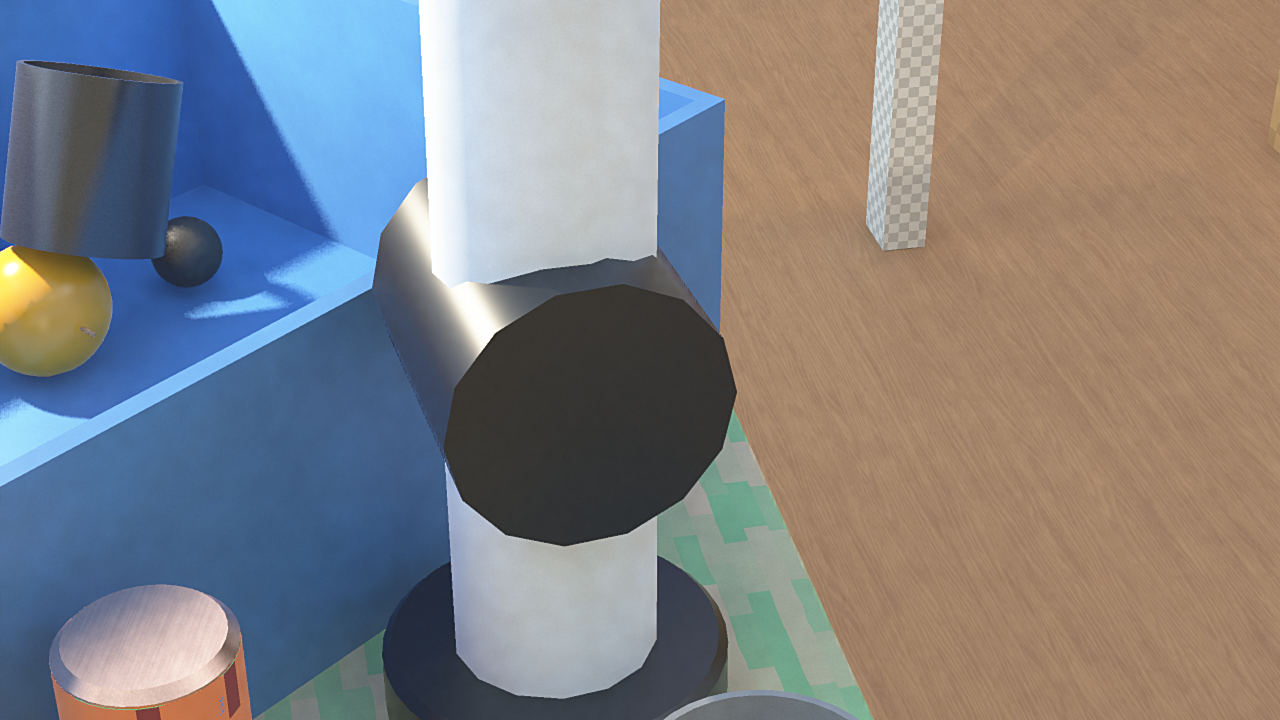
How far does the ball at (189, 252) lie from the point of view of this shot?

around 116.8 cm

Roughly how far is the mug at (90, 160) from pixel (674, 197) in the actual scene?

around 29.3 cm

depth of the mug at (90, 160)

around 105.3 cm

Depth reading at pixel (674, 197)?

around 100.3 cm

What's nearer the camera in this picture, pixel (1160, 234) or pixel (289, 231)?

pixel (289, 231)

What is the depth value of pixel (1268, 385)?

around 259.2 cm

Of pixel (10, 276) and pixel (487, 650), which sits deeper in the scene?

pixel (10, 276)

